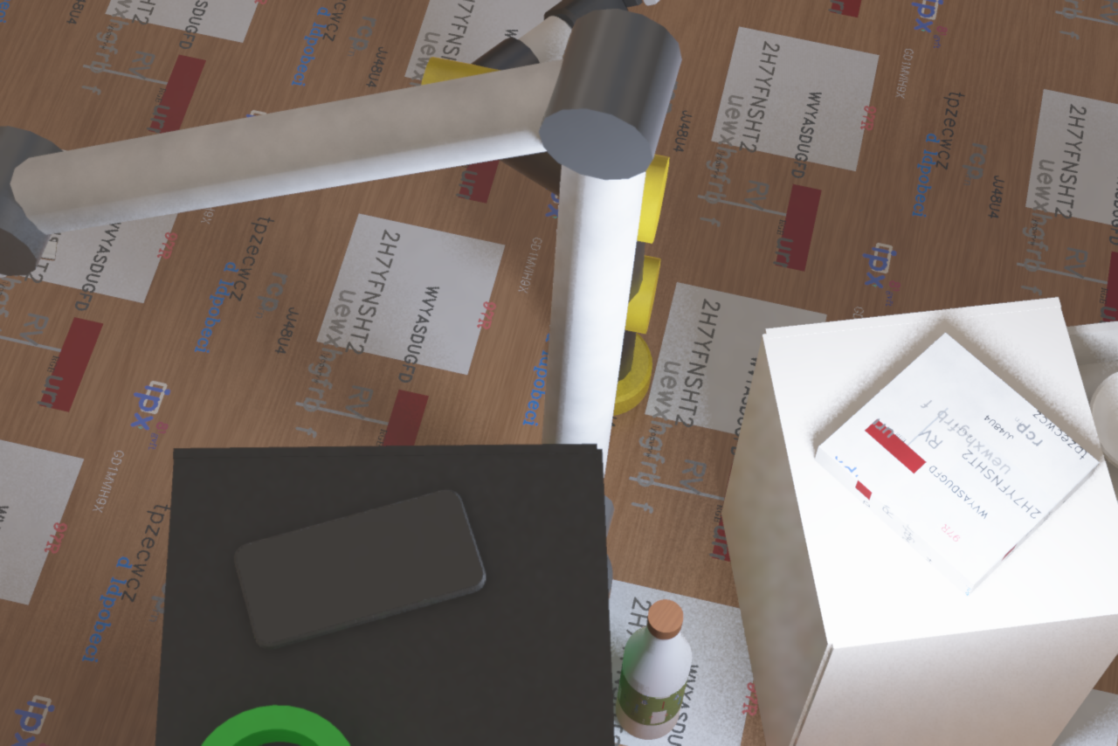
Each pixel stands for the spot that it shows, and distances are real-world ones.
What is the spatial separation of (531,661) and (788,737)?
22.27 inches

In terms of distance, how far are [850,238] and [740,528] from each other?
40.8 centimetres

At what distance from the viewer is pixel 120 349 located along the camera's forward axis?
2.165 meters

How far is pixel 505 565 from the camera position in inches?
55.01

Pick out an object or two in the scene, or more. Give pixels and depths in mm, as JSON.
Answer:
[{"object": "box", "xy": [955, 463], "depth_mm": 1703}]

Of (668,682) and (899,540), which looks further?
(668,682)

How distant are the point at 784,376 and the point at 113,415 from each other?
72.8cm

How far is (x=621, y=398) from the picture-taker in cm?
211.8

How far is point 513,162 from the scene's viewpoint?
1.826 metres

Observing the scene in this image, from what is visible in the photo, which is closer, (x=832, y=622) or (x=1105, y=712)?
(x=832, y=622)

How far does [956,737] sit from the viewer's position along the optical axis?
1.903 meters

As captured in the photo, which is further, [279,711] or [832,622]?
[832,622]

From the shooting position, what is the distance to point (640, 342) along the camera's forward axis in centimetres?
214.7

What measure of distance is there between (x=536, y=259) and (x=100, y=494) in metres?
0.507

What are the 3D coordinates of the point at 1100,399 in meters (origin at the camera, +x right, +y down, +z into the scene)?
(0.466, 0.023, 1.840)

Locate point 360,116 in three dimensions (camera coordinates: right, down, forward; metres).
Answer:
(-0.129, -0.167, 1.391)

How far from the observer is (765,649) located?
6.349 ft

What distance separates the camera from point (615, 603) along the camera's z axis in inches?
80.70
